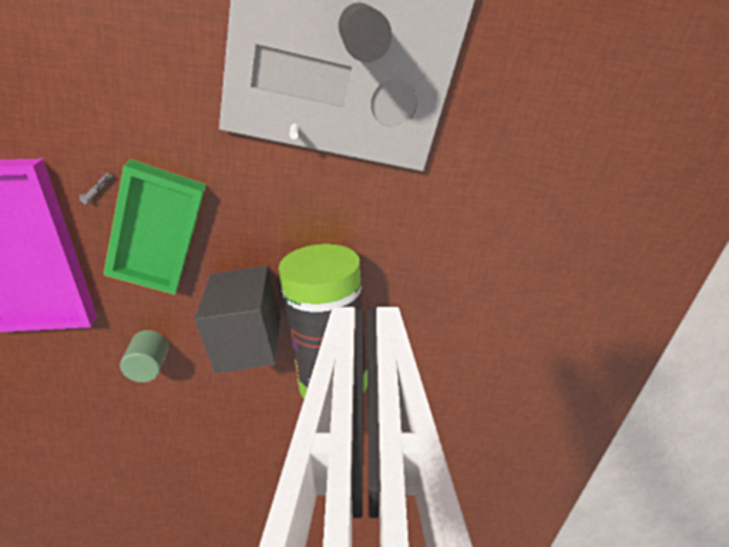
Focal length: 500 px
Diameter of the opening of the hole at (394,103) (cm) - 3 centimeters
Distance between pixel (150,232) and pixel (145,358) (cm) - 9 centimeters
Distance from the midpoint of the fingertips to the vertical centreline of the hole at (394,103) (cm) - 4 centimeters
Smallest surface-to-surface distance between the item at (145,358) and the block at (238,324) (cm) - 5 centimeters
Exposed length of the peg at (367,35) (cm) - 5 centimeters
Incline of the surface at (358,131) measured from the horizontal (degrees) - 0°
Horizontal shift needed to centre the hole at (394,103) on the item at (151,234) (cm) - 18 centimeters
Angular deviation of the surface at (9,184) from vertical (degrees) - 90°
